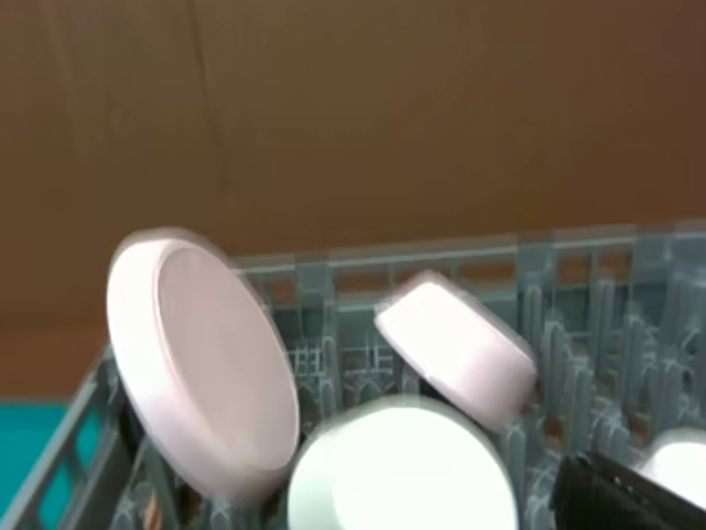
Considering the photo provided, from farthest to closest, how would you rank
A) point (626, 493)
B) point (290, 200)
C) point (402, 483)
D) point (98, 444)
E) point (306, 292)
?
point (290, 200) → point (306, 292) → point (98, 444) → point (402, 483) → point (626, 493)

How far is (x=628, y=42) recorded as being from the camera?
598 millimetres

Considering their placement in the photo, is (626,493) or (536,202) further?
(536,202)

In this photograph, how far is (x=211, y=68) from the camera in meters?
0.59

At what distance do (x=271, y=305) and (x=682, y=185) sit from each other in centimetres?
42.7

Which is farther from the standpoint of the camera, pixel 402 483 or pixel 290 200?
pixel 290 200

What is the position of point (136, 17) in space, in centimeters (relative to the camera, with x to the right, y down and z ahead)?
(-21.1, -24.1, 56.6)

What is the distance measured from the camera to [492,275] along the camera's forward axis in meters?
0.55

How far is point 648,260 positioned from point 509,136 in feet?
0.59

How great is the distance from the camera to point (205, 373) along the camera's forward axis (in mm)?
347

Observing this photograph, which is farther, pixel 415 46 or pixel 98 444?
pixel 415 46

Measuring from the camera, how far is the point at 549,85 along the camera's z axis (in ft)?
2.00

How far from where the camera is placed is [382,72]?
0.60 meters

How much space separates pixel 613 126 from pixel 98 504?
1.850ft

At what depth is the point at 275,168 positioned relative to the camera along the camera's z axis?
2.069 ft

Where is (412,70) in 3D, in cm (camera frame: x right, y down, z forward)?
(5.5, -18.7, 59.8)

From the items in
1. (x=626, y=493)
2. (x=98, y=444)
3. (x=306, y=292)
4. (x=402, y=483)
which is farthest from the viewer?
(x=306, y=292)

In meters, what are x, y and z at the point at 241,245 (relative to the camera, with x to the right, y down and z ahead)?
(-0.124, -0.022, 0.663)

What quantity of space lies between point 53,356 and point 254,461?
0.39 m

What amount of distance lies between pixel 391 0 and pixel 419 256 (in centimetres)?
24.1

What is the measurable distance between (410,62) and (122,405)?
0.41 m

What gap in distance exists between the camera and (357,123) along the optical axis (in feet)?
2.02

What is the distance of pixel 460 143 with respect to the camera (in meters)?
0.63
